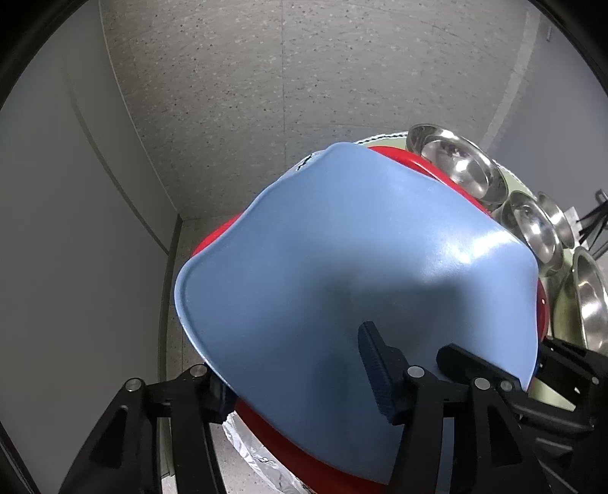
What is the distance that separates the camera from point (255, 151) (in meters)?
0.805

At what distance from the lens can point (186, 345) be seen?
3.285 ft

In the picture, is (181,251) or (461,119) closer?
(461,119)

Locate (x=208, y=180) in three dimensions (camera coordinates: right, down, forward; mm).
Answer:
(-393, -329, 884)

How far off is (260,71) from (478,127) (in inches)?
36.41

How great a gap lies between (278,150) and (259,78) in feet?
0.987

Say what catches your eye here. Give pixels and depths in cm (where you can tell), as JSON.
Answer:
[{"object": "blue square plate", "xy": [342, 258]}, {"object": "speckled floor", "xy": [247, 95], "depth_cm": 59.8}]

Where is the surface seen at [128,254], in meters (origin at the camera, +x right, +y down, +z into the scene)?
(-0.808, -0.023, 0.869)

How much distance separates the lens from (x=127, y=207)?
868mm

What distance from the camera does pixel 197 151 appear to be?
0.750m

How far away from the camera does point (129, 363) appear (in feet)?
2.453

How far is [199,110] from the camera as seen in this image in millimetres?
605

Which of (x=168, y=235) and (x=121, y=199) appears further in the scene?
(x=168, y=235)

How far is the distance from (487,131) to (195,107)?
3.971 feet

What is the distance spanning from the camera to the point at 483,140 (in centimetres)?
76.6

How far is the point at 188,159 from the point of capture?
0.771 meters

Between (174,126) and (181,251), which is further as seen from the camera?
(181,251)

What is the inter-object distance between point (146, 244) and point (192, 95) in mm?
776
